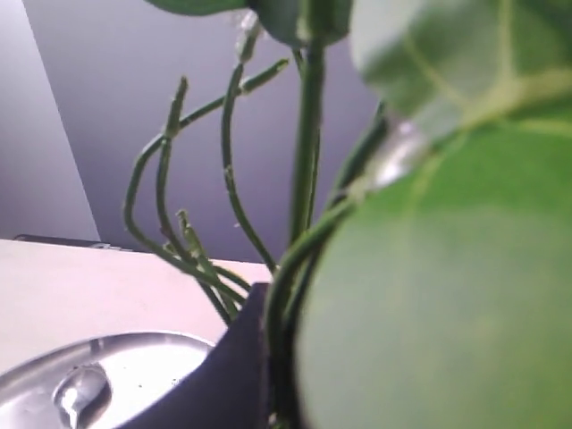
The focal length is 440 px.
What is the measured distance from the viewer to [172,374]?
0.372 metres

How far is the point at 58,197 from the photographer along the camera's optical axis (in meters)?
1.193

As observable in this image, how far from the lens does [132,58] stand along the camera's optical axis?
0.860 metres

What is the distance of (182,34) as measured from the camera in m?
0.784

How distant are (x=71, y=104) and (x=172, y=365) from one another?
2.664 feet

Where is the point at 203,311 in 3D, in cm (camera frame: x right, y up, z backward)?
(-8.5, -11.9, -45.8)

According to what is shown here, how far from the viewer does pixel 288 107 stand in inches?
29.87

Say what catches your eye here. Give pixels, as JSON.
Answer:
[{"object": "leaf", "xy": [446, 296]}, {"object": "stems", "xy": [307, 179]}]

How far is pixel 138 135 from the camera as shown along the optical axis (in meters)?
0.933

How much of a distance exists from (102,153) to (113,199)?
0.115m

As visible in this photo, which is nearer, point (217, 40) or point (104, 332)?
point (104, 332)

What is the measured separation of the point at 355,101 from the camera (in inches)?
27.84

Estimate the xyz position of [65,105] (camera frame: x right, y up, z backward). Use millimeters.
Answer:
(-500, 207, -1015)

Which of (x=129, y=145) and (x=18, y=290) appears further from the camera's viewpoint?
(x=129, y=145)

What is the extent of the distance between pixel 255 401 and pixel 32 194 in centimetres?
136.0

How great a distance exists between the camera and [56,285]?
1.789ft

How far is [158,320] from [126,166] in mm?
608
